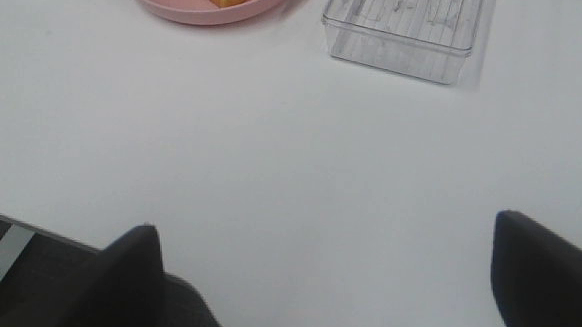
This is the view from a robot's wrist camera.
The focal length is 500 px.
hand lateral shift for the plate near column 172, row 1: 5.6 in left
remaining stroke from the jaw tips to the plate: 16.8 in
